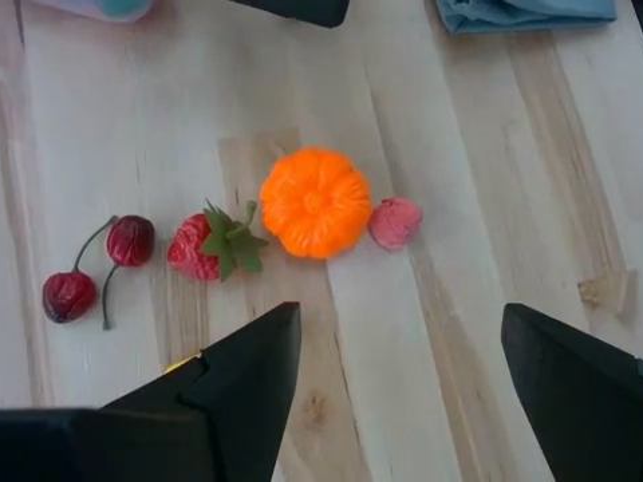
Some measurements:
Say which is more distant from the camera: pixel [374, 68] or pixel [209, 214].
Pixel [374, 68] is deeper.

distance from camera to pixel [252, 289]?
It's 0.222 m away.

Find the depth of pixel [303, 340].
I'd say 0.218 m.

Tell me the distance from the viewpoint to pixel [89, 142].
0.233 m from the camera.

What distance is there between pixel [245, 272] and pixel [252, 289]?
About 0.009 m.

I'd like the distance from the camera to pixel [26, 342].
Somewhere near 0.214 m.

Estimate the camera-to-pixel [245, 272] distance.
Looks like 0.223 m.

